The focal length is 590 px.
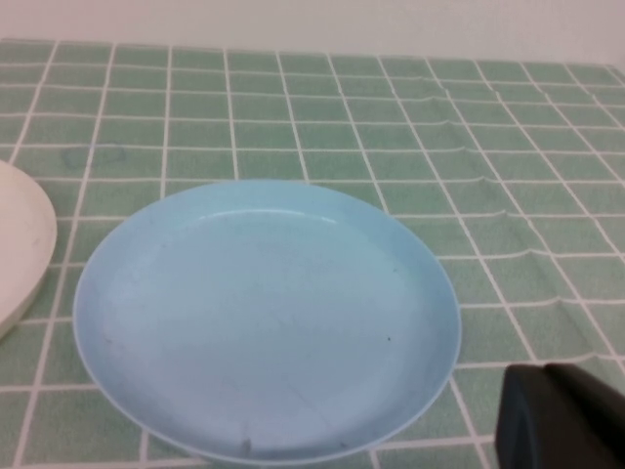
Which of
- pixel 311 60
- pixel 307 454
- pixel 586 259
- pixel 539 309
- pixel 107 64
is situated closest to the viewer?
pixel 307 454

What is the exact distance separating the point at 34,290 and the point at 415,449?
195 mm

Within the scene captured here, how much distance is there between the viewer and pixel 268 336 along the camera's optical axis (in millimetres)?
295

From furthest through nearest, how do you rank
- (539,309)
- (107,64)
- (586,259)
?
(107,64) > (586,259) > (539,309)

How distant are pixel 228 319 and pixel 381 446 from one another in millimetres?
96

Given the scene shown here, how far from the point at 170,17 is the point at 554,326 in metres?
0.373

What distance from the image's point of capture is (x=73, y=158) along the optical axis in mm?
378

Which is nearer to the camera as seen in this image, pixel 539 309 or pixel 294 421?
pixel 294 421

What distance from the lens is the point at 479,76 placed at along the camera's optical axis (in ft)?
1.766

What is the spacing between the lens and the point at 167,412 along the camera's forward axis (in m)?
0.256

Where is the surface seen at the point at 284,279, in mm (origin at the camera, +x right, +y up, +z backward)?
(-11, -21, -323)

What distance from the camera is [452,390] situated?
28.8 centimetres

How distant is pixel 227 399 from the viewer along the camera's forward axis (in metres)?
0.266

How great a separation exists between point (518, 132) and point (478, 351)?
237mm

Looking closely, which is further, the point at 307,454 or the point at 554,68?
the point at 554,68

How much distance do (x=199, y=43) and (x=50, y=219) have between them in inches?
9.58

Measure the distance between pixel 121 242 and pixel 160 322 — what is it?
0.052 m

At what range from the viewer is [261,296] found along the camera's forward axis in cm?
31.2

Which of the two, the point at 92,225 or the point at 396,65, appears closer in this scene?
the point at 92,225

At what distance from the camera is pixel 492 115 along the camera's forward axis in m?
0.492

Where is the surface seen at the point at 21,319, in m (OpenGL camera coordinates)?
(-0.135, -0.038, -0.285)

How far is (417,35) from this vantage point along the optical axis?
0.534 metres

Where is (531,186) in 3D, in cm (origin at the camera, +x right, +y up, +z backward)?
(16.3, 4.0, -42.7)
